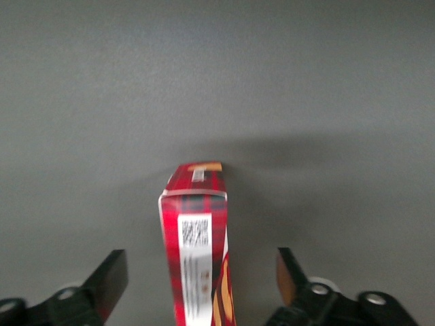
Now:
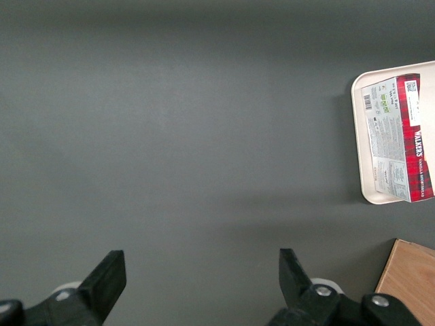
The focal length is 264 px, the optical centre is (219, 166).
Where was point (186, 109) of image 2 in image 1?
[146, 139]
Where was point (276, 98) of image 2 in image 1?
[336, 108]
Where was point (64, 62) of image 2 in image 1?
out of view
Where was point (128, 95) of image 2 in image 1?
[19, 114]
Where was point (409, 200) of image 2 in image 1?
out of view
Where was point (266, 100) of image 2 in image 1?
[314, 112]
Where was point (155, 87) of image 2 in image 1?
[76, 95]
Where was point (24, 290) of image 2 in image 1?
out of view
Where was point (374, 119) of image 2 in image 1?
out of view
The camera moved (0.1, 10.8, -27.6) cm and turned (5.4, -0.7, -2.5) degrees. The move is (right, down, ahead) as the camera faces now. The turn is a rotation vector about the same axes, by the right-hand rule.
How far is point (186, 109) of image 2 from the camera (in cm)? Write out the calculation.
Match in image 1: (146, 139)
Lens distortion: small
Corrected for the turn = (146, 139) rotated by (-5.4, 0.7, 2.5) degrees = (151, 161)
Shift in y = 161 - 109 = 52 px
Pixels from centre = 161 - 166 = -5 px
Depth = (focal length × move down - pixels from centre × move ahead) / shift = (264 × 10.8 - (-5) × (-27.6)) / 52 = (2851.2 - 138) / 52 = 2713.2 / 52 = 52.2 cm
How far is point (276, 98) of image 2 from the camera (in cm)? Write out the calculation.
Match in image 1: (336, 108)
Lens distortion: small
Corrected for the turn = (336, 108) rotated by (-5.4, 0.7, 2.5) degrees = (340, 139)
Shift in x = 340 - 276 = 64 px
Pixels from centre = 340 - 219 = 121 px
Depth = (focal length × move right - pixels from centre × move ahead) / shift = (264 × 0.1 - 121 × (-27.6)) / 64 = (26.4 - (-3339.6)) / 64 = 3366 / 64 = 52.6 cm
